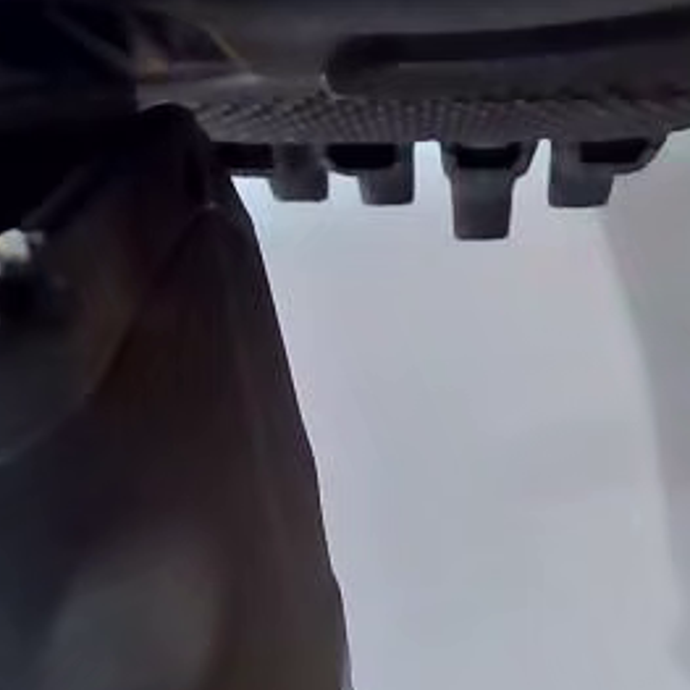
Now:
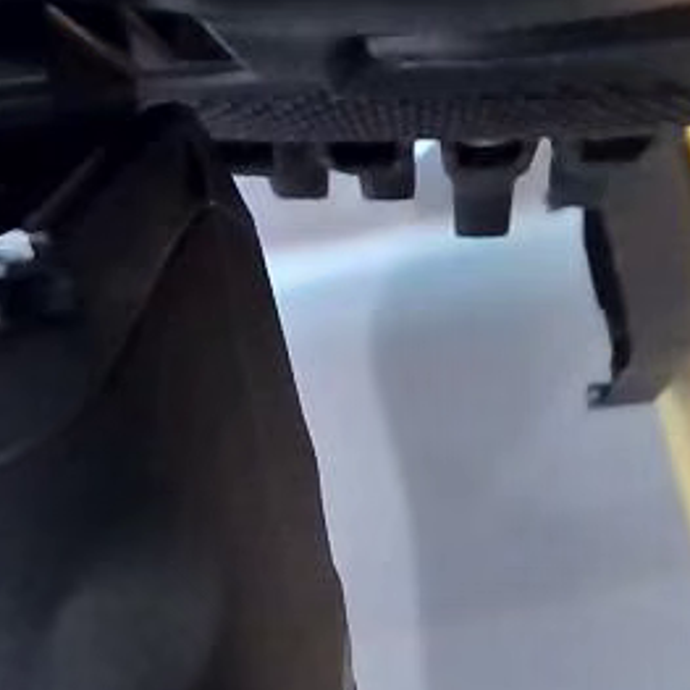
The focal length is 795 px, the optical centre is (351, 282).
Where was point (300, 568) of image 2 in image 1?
on the gripper
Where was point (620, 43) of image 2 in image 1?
on the gripper
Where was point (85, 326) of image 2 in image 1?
on the gripper
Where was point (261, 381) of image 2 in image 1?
on the gripper
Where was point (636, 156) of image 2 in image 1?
on the gripper
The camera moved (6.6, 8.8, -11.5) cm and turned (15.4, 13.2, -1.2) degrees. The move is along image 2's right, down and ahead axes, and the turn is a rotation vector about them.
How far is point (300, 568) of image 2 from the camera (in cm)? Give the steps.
Match in image 1: it moves with the camera, so can't triangulate
Depth by eye ≈ 8.0 cm
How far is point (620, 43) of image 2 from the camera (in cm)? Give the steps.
Match in image 1: it moves with the camera, so can't triangulate
Depth by eye ≈ 6.7 cm
